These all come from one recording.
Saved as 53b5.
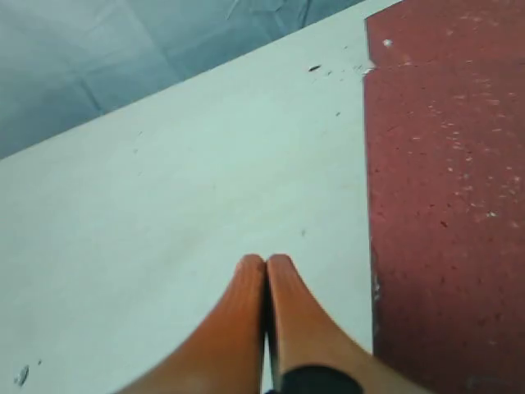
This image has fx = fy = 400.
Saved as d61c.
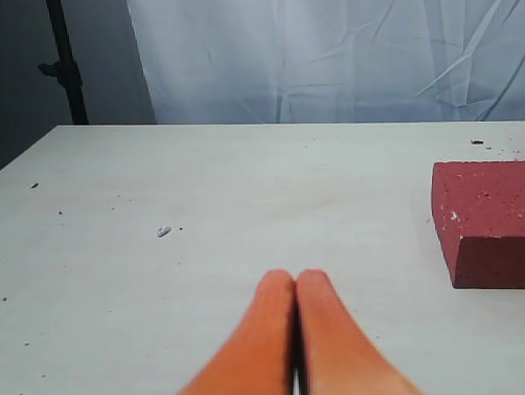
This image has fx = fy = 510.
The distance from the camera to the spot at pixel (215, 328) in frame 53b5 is 8 centimetres.
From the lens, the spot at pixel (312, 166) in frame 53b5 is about 35 centimetres away.
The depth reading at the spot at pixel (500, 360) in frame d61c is 34 centimetres.
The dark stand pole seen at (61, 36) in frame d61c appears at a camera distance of 75 centimetres.
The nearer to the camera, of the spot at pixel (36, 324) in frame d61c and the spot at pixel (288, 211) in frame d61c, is the spot at pixel (36, 324) in frame d61c.
